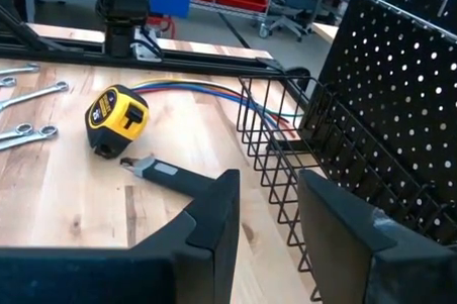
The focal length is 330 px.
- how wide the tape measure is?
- Probably around 8.6 cm.
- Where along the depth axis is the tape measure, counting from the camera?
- Maybe 40.8 cm.
